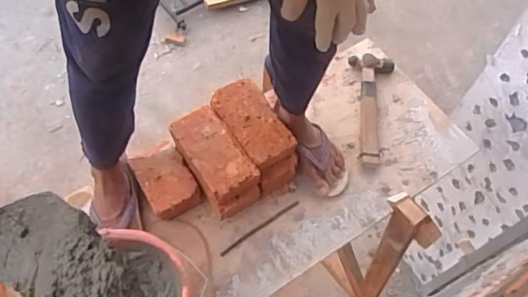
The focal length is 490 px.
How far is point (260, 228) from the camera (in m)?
1.02
